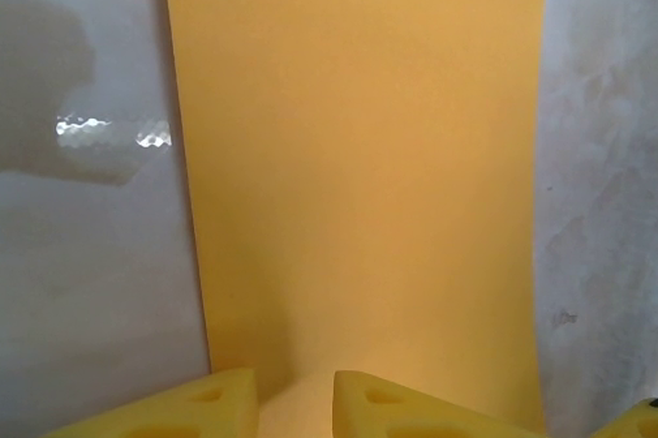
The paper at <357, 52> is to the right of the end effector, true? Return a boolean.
True
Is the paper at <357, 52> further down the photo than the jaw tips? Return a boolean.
False
